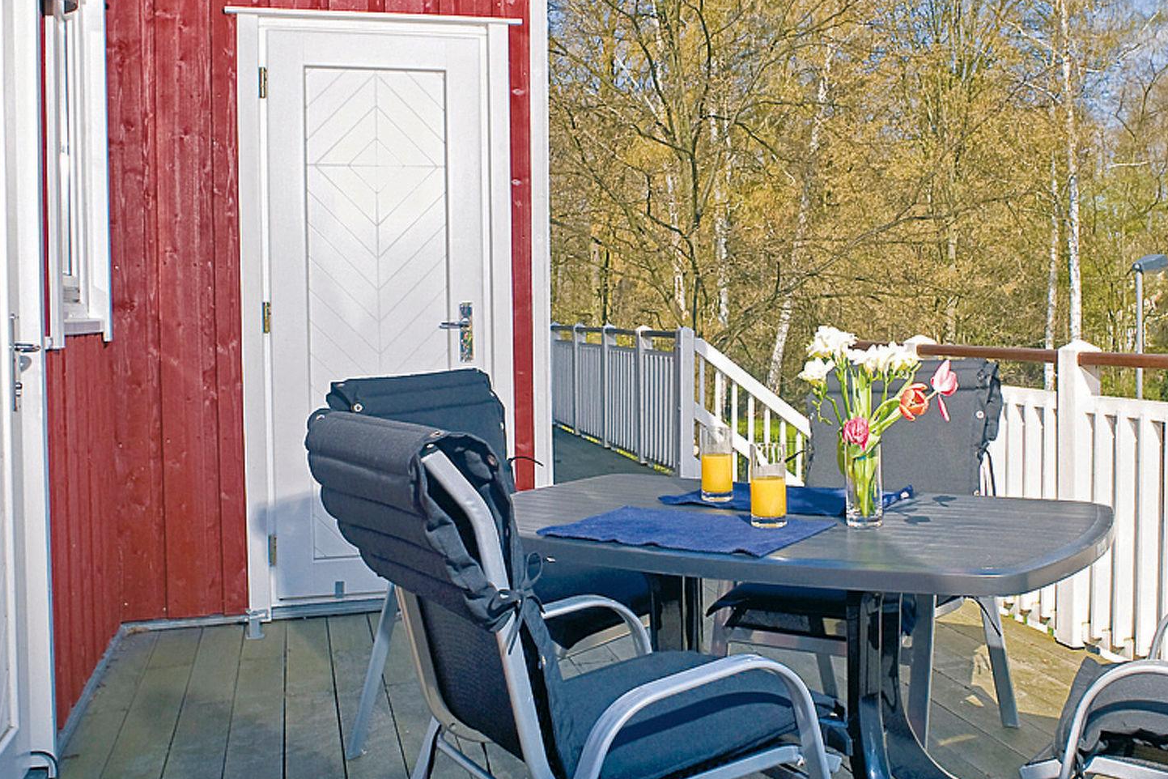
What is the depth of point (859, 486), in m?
2.56
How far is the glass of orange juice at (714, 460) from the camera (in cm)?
281.4
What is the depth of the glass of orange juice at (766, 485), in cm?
256.6
